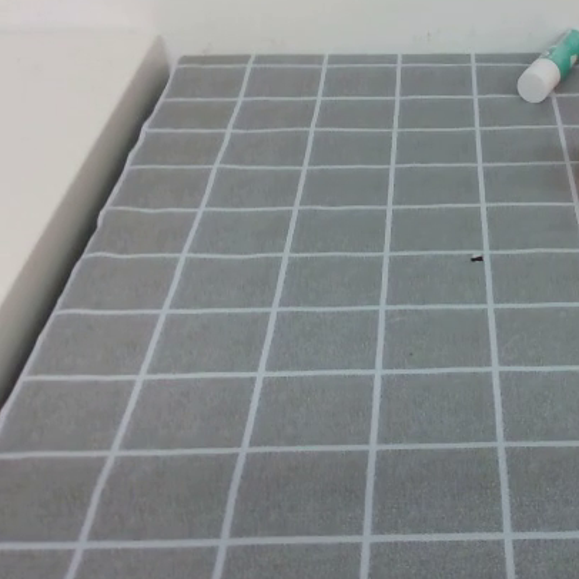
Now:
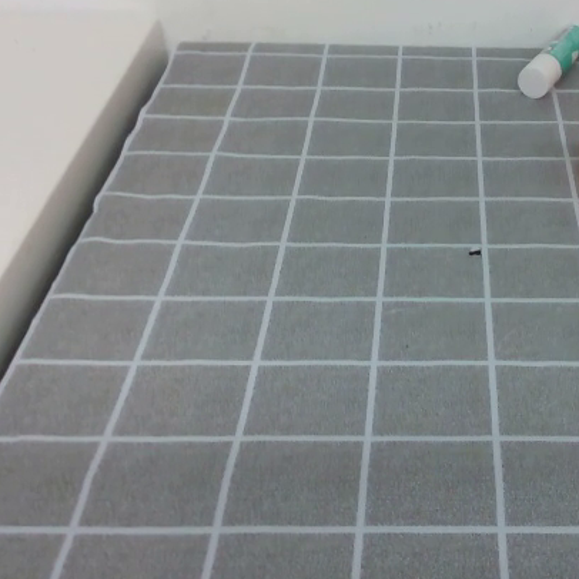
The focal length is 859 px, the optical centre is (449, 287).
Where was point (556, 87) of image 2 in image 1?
[556, 91]
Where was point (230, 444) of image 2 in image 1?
[236, 455]
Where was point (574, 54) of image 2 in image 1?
[572, 58]
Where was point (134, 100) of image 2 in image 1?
[136, 114]
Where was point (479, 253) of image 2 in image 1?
[481, 259]
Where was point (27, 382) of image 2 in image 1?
[34, 399]
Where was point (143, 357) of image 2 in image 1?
[149, 371]
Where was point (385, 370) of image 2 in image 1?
[389, 378]
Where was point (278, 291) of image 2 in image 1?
[282, 302]
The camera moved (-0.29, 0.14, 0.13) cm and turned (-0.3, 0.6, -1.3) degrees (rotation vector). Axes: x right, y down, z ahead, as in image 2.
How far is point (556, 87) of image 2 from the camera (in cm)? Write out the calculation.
Same point in image 1: (556, 91)
Lens distortion: small
Without the rotation = (556, 91) rotated by (0.3, -0.6, 1.3) degrees = (551, 89)
Shift in x = 551 − 556 = -5 px, too small to triangulate
Depth ≈ 55.1 cm
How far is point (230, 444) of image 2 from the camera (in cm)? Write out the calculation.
Same point in image 1: (236, 455)
Lens distortion: small
Without the rotation = (236, 455) rotated by (0.3, -0.6, 1.3) degrees = (223, 446)
Shift in x = 223 − 230 = -7 px, too small to triangulate
Depth ≈ 33.2 cm
